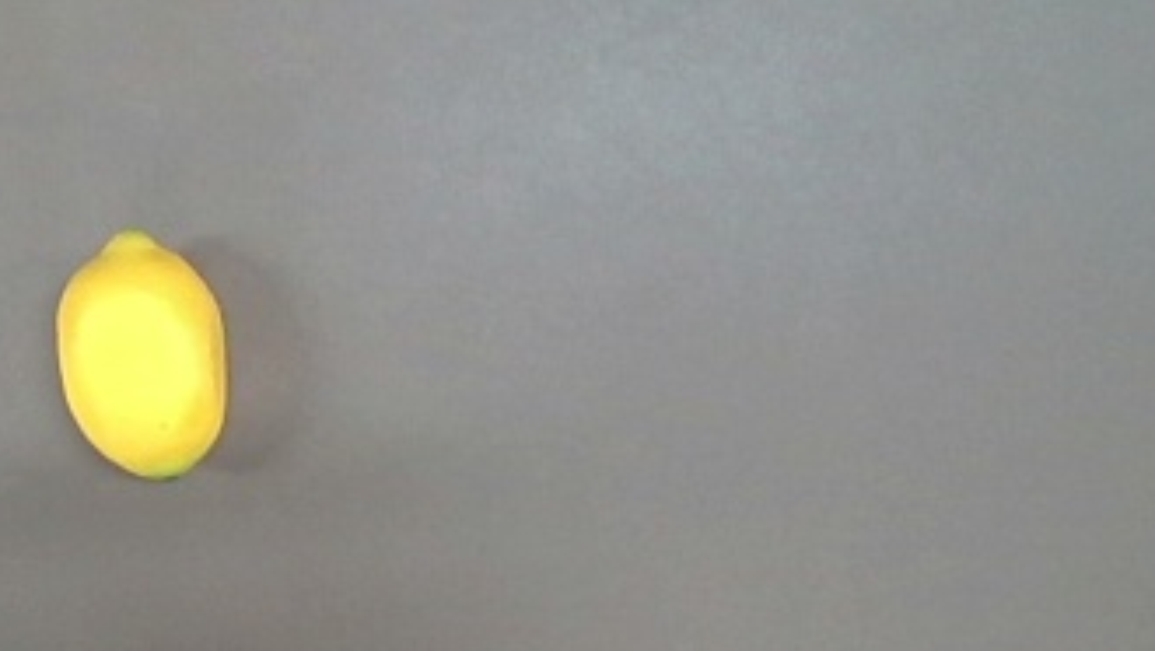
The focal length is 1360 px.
The lemon at pixel (138, 316) lies at roughly 47.9 cm from the camera.
From the image, the width of the lemon at pixel (138, 316) is estimated at 5.9 cm.
The longest measurement of the lemon at pixel (138, 316) is around 8.8 cm.
